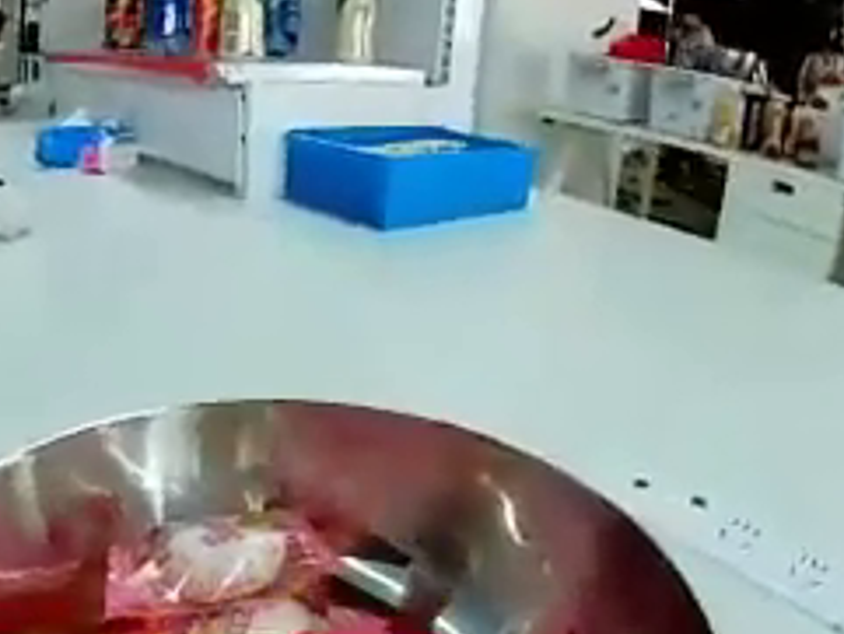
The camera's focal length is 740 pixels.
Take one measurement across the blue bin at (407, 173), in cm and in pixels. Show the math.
Actual size ≈ 32.2 cm
Opposite edges: (281, 178), (534, 178)
Size in pixels = 534 - 281 = 253 px
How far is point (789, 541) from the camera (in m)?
0.32
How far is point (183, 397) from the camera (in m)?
0.43
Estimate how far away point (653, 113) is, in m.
2.37
